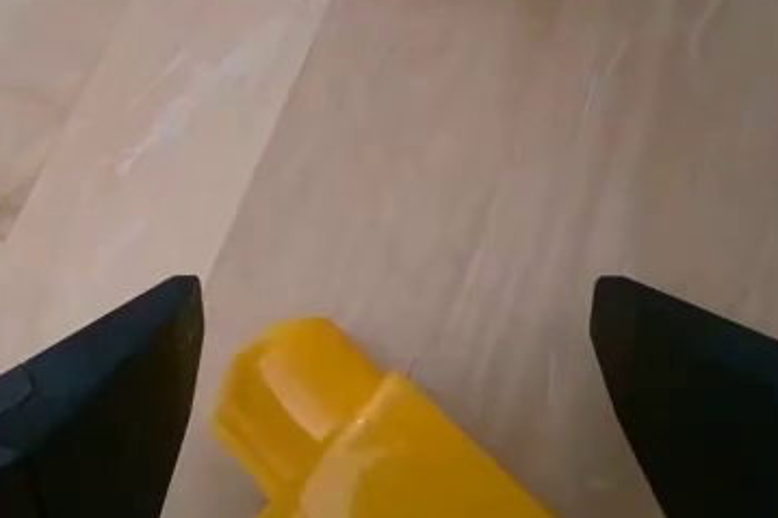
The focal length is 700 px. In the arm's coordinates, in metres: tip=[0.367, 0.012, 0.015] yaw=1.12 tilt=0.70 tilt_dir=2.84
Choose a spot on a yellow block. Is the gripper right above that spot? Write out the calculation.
Yellow block: at (397, 503)
Spot straight below the gripper: (398, 339)
Gap right in the image ~ -0.001 m
Gap up in the image ~ -0.026 m
Image right, in the arm's axes = (cos(yaw), sin(yaw)) = (cos(1.12), sin(1.12)) = (0.436, 0.900)
Image up, in the arm's axes = (-sin(yaw), cos(yaw)) = (-0.900, 0.436)
Move = gap right * image right + gap up * image up = -0.001 * (0.436, 0.900) + (-0.026) * (-0.900, 0.436) = (0.023, -0.012) m
New position = tip + move = (0.367, 0.012) + (0.023, -0.012) = (0.390, 0.000) m
Length of the move = sqrt(0.023**2 + (-0.012)**2) = 0.026 m
Lined up (within 0.02 m)? 0.026 >= 0.02, so no
